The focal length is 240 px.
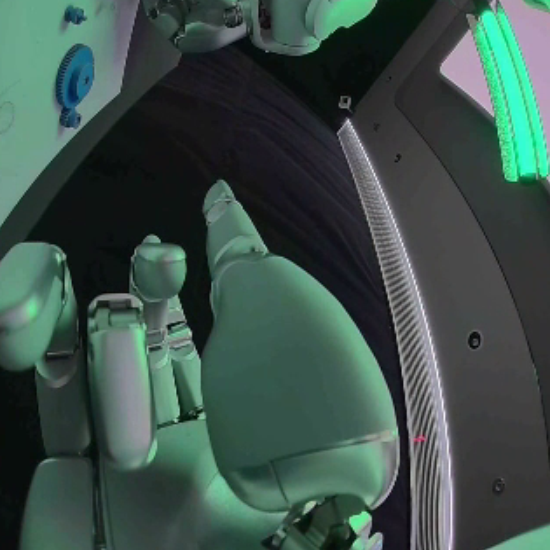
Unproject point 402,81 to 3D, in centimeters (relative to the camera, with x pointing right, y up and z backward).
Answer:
(161.3, 179.9, -232.3)

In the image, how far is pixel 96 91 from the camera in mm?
224

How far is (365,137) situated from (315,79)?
3.026ft

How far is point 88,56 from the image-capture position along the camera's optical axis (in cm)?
15.4

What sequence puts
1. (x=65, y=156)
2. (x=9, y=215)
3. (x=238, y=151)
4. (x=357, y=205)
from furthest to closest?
1. (x=357, y=205)
2. (x=238, y=151)
3. (x=65, y=156)
4. (x=9, y=215)

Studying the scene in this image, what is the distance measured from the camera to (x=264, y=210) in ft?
3.617

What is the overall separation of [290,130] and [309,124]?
0.654 m

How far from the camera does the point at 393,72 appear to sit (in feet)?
8.216

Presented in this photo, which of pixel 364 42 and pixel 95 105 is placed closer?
pixel 95 105

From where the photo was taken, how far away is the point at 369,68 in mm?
2725

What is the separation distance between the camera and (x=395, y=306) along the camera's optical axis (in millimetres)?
1581

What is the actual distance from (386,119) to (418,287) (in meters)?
1.738

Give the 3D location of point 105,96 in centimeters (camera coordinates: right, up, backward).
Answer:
(-24.3, 22.5, -25.6)

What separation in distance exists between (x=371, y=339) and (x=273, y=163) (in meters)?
0.984

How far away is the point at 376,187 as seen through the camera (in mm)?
2207

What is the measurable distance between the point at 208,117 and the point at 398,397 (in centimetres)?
167.0

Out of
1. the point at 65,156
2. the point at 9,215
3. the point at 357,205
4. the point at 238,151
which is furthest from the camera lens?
the point at 357,205

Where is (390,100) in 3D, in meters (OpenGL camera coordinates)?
(1.454, 1.630, -2.438)

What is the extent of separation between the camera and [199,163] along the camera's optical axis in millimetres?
951

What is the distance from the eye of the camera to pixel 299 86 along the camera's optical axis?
9.212 feet

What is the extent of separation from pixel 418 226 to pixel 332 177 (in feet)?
2.580

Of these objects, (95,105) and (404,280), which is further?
(404,280)
